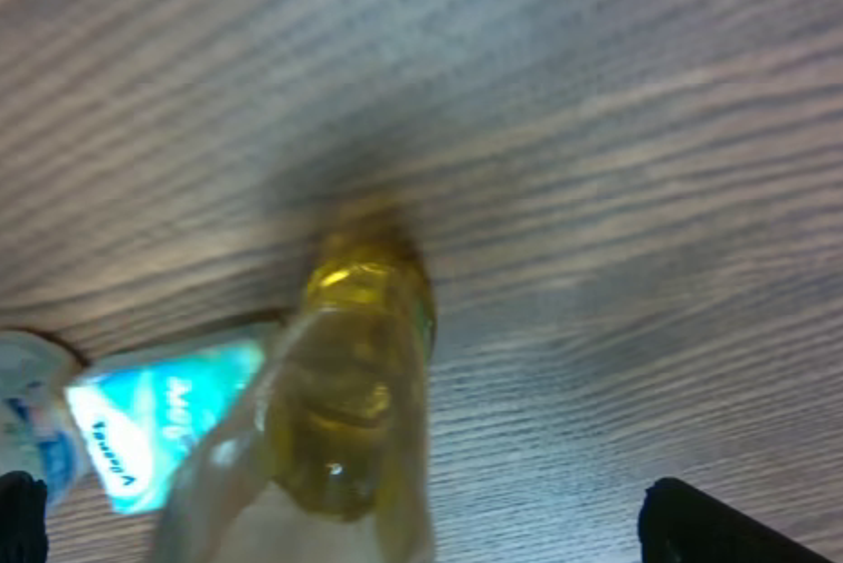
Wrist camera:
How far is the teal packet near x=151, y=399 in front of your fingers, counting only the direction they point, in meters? 0.087
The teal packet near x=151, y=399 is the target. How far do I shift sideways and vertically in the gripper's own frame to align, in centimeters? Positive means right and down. [-6.9, 4.1]
